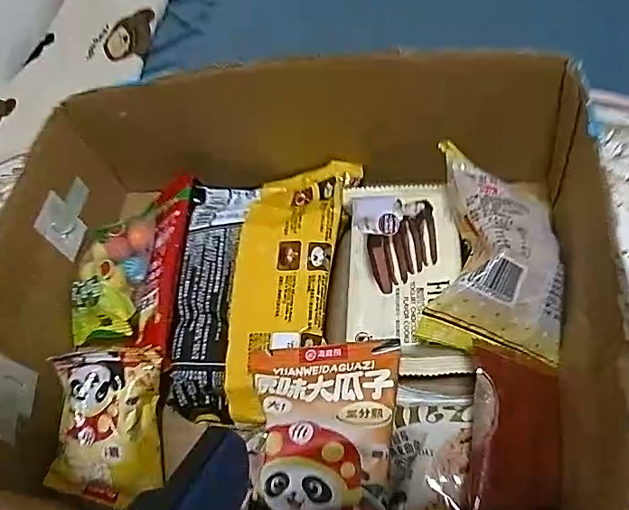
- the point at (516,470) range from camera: 0.229m
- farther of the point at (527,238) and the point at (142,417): The point at (142,417)
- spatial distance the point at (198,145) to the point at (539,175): 0.219m
